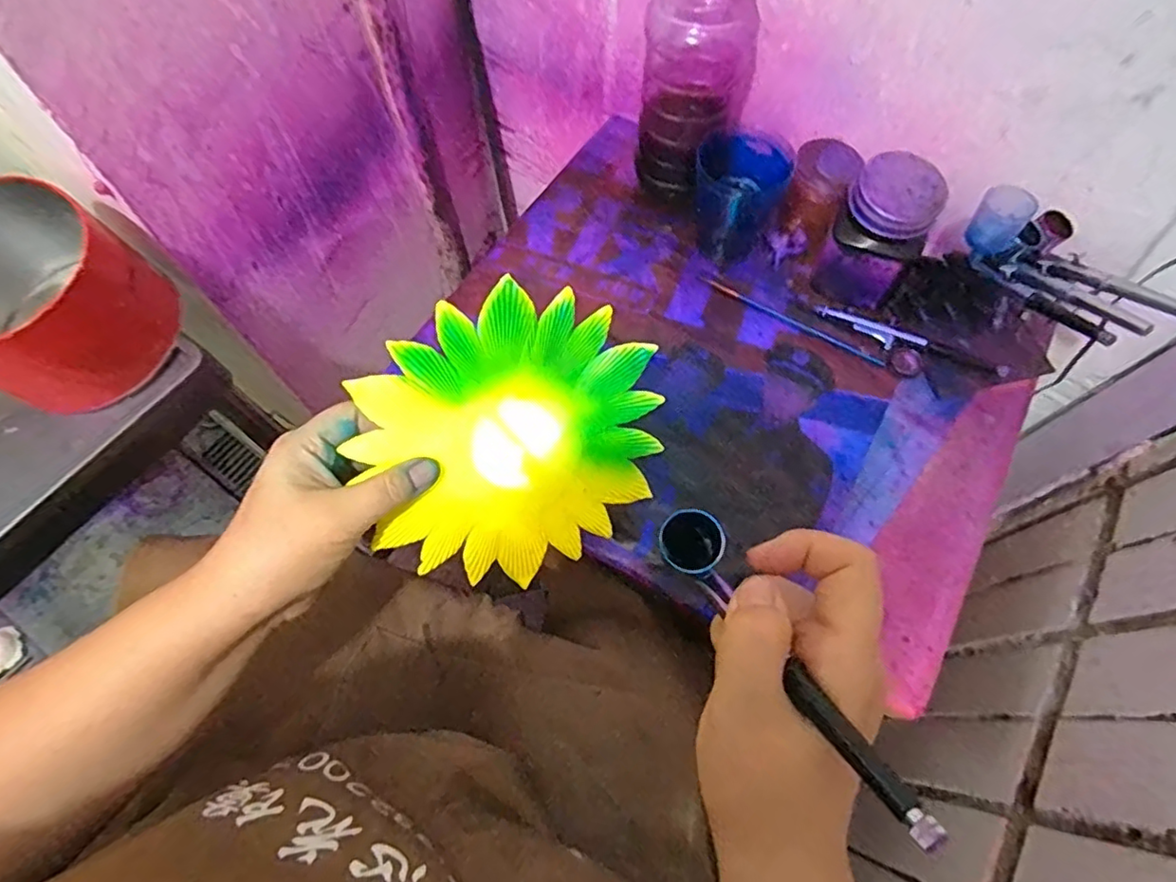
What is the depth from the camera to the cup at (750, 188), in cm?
50.3
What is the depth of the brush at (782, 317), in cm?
49.4
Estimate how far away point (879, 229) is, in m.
0.435
